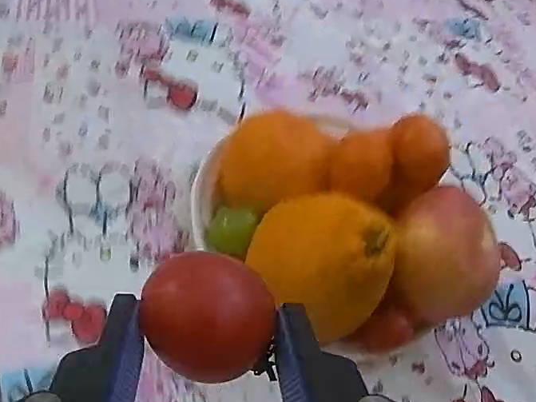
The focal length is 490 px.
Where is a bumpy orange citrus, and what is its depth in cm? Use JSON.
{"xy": [319, 264], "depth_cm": 22.7}
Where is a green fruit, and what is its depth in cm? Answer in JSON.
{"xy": [228, 227], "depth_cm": 29.7}
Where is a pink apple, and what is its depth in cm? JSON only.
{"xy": [446, 252], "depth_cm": 24.4}
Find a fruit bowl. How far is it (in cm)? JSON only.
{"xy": [204, 187], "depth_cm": 32.7}
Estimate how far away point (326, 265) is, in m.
0.225
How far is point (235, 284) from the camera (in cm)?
11.3
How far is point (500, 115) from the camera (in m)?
0.432
